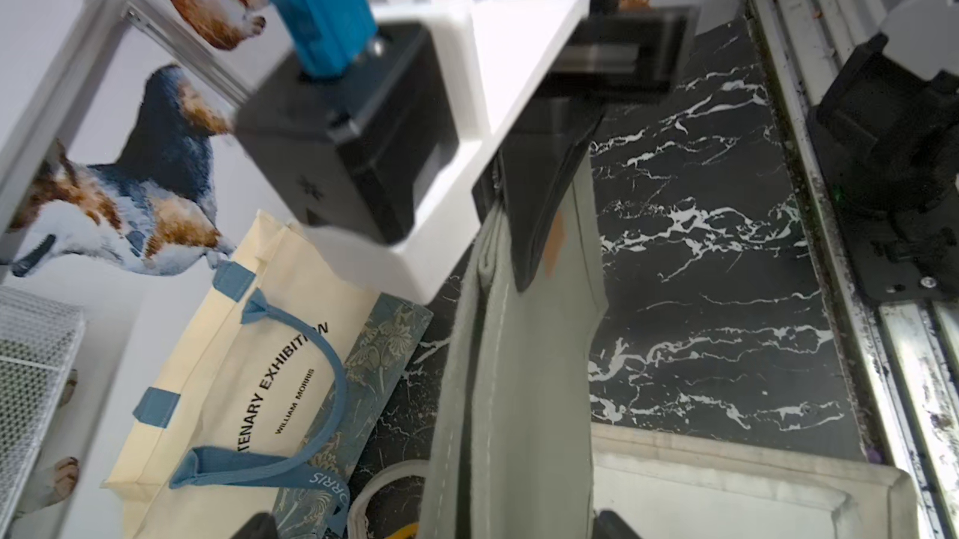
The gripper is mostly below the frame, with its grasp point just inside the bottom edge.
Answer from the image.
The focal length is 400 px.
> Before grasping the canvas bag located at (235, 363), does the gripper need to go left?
yes
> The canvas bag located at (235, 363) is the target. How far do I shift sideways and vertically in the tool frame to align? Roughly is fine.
You'd move 20 cm left and 15 cm down.
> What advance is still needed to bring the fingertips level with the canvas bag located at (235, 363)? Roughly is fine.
28 cm ahead.
